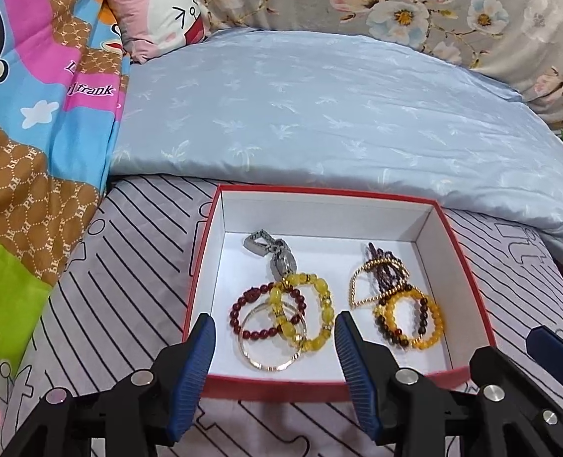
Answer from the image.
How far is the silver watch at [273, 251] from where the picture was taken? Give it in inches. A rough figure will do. It's roughly 12 inches from the lens.
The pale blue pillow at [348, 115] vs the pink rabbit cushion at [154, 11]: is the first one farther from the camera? No.
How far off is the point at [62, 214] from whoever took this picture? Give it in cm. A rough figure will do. 32 centimetres from the camera.
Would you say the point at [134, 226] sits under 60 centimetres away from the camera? Yes.
